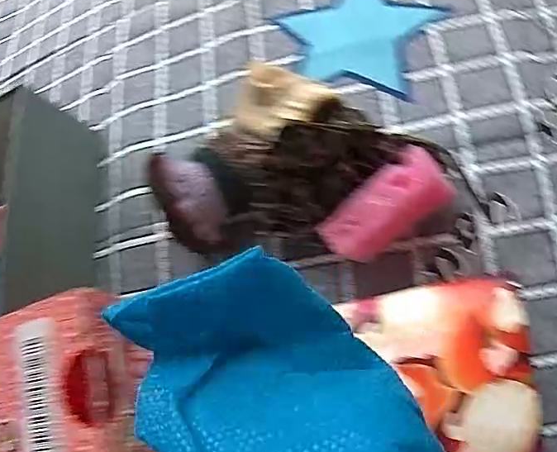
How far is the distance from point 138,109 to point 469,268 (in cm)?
28.3

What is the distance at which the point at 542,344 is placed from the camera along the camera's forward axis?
0.25 metres

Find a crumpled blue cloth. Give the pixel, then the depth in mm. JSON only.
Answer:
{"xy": [290, 425], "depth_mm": 78}

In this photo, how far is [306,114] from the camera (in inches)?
11.38

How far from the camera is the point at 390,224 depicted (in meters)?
0.26

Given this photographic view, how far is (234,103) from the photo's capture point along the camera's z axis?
370 millimetres

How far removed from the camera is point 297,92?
0.972 ft

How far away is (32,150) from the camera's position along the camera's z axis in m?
0.33

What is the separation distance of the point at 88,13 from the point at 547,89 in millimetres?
433

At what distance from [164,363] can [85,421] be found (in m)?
0.10

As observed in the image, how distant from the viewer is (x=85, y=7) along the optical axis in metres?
0.48

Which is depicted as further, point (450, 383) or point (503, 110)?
point (503, 110)

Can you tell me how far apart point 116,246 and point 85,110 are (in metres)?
0.14

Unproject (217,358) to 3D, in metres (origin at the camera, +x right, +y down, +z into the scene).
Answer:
(-0.011, 0.024, 0.090)

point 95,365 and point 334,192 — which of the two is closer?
point 95,365

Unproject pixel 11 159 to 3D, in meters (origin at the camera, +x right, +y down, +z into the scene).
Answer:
(-0.177, -0.051, 0.306)

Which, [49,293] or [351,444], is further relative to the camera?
[49,293]

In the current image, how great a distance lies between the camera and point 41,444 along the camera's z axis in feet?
0.57
